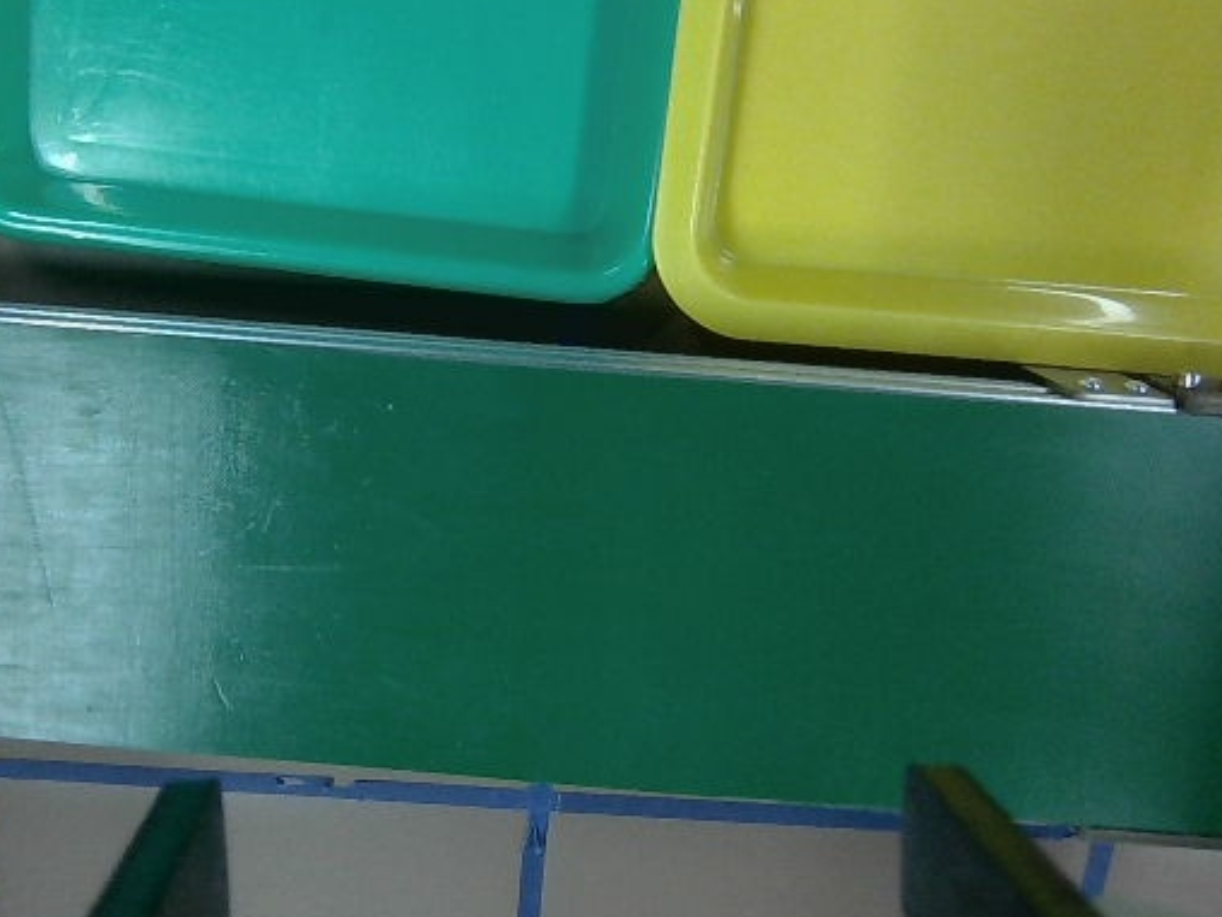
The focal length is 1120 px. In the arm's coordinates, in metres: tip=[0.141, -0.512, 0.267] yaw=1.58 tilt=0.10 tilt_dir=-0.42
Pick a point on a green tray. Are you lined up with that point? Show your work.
Green tray: at (364, 46)
Going straight down, the gripper lands at: (537, 451)
Error right in the image ≈ -0.059 m
Error up in the image ≈ 0.132 m
Image right, in the arm's axes = (cos(yaw), sin(yaw)) = (cos(1.58), sin(1.58)) = (-0.009, 1.000)
Image up, in the arm's axes = (-sin(yaw), cos(yaw)) = (-1.000, -0.009)
Move = error right × image right + error up × image up = -0.059 × (-0.009, 1.000) + 0.132 × (-1.000, -0.009) = (-0.131, -0.060) m
Goal = tip + move = (0.141, -0.512) + (-0.131, -0.060) = (0.010, -0.572) m
Length of the move = √((-0.131)² + (-0.060)²) = 0.144 m
Lined up (within 0.02 m)? 0.144 ≥ 0.02, so no
